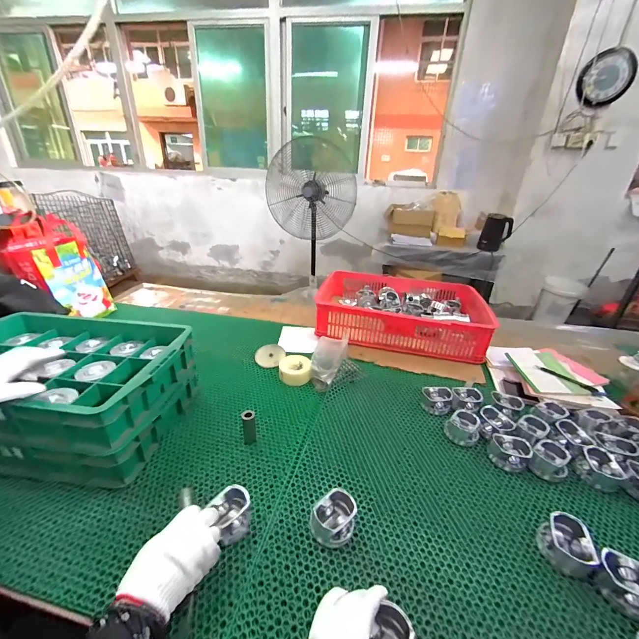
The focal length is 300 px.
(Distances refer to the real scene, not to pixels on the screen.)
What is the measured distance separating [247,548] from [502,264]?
236.7 centimetres

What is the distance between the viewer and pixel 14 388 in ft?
1.609

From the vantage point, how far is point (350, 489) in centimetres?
59.1

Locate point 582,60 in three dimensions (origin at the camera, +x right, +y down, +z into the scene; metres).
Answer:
(1.412, -1.391, 1.610)

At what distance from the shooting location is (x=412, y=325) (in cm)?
98.2

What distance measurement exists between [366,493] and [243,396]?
0.408m

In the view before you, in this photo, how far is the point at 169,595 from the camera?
380mm

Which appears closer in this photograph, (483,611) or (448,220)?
(483,611)

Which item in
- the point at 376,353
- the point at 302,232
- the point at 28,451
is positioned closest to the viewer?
the point at 28,451

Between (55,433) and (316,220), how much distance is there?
1.915 metres

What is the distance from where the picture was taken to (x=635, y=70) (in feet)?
5.378

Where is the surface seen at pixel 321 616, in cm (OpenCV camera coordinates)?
(0.2, 39.8, 40.2)

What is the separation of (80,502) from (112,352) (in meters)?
0.314

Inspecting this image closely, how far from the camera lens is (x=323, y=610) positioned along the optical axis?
1.365 feet

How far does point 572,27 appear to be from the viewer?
164.8cm

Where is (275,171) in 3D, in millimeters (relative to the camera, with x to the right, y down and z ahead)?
(-384, -1303, 2647)

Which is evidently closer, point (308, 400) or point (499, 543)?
point (499, 543)

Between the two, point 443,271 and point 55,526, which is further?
point 443,271

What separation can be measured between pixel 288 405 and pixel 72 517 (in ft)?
1.508

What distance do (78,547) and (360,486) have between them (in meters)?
0.486

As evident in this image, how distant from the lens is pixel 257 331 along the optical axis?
1.159 meters

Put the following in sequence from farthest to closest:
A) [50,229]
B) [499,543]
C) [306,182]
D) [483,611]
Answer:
[306,182] → [50,229] → [499,543] → [483,611]

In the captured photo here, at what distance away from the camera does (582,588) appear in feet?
1.509
